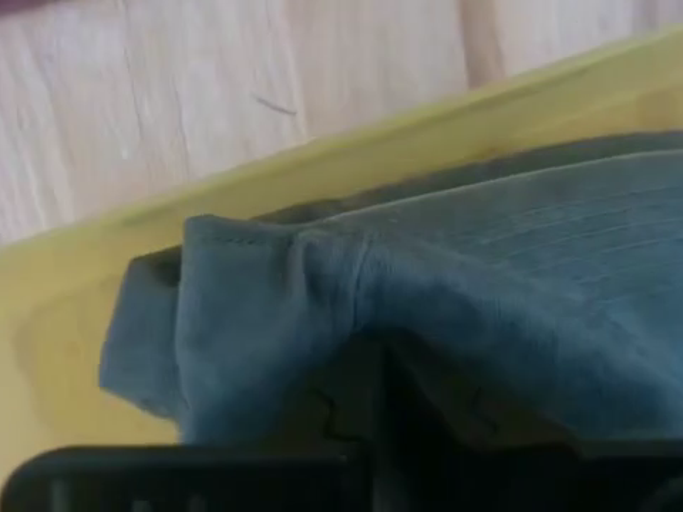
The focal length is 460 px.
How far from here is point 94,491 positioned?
36 millimetres

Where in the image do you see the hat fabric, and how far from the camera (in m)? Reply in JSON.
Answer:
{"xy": [470, 285], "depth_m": 0.099}

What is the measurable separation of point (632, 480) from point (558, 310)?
68 mm

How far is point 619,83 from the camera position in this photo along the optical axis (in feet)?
0.439

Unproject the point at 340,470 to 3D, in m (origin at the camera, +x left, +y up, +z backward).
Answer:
(0.000, -0.017, -0.035)

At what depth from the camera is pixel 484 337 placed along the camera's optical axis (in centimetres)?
9.9

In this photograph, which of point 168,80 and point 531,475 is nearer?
point 531,475

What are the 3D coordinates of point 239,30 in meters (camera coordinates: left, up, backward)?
(0.028, 0.062, -0.127)

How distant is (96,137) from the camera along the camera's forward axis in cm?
12.8

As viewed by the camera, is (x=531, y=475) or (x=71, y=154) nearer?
(x=531, y=475)

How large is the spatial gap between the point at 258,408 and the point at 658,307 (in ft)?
0.302

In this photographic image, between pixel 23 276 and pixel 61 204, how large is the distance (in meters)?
0.024

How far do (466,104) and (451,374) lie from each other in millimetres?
85

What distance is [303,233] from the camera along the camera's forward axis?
0.340 ft

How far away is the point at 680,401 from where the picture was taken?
0.097m

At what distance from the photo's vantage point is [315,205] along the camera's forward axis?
12.8 cm

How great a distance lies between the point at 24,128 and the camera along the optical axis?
0.416 ft

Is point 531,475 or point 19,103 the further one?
point 19,103
